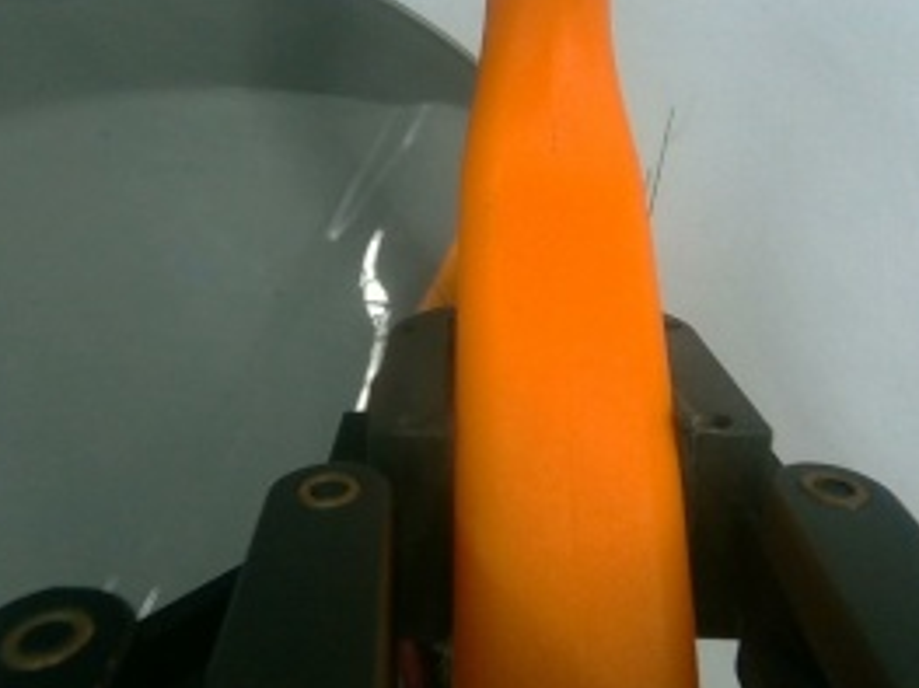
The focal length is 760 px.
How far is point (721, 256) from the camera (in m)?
0.162
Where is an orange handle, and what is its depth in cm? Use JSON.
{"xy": [574, 623], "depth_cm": 6.8}
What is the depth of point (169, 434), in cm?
14.3
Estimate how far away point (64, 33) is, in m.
0.172
